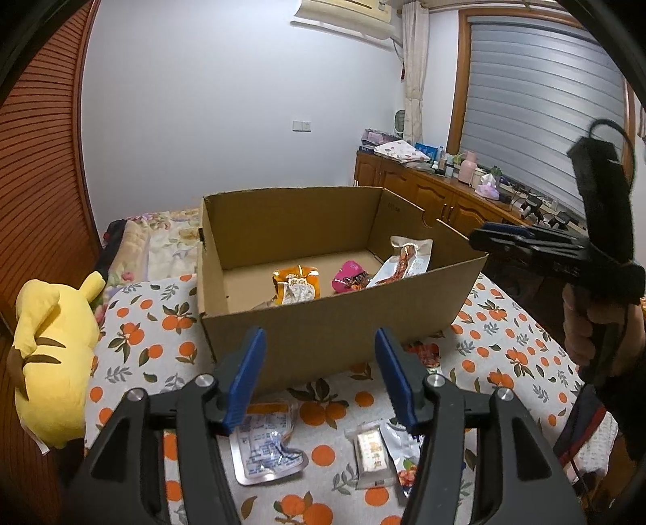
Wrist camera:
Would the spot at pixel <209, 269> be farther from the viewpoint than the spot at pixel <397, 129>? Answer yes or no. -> No
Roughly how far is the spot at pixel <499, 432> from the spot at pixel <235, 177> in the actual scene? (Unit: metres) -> The straight-line distance between the spot at pixel <499, 432> and the spot at pixel <235, 177> is 2.17 metres.
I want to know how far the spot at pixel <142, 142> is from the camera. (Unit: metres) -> The estimated depth of the spot at pixel <142, 142> from the camera is 1.35 metres.
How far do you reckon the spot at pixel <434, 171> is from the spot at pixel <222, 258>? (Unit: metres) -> Measured in 3D, the distance from the spot at pixel <434, 171> to the spot at pixel <222, 258> is 1.80 metres.
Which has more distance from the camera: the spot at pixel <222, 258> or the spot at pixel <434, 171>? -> Looking at the spot at pixel <434, 171> and the spot at pixel <222, 258>, the one further back is the spot at pixel <434, 171>.
